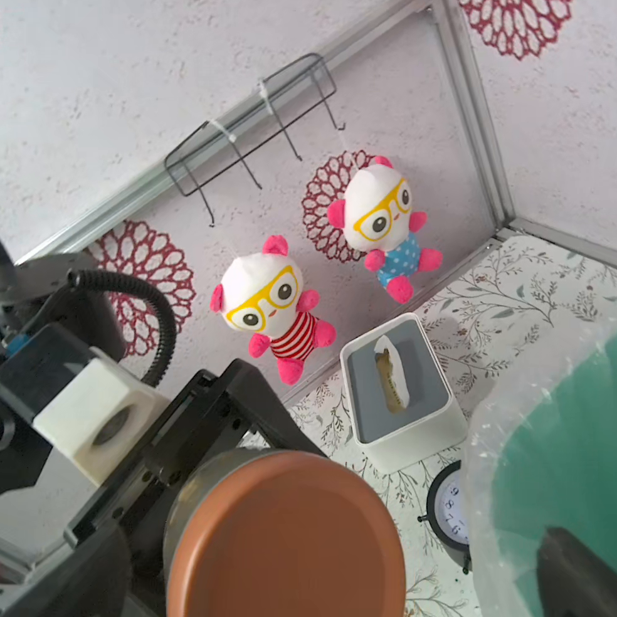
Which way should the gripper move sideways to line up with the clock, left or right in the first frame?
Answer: Right.
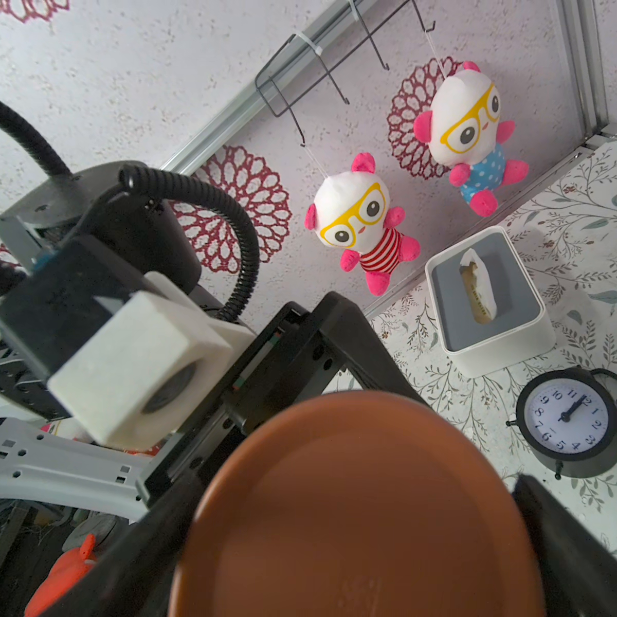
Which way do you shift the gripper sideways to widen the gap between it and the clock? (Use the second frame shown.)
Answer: Left.
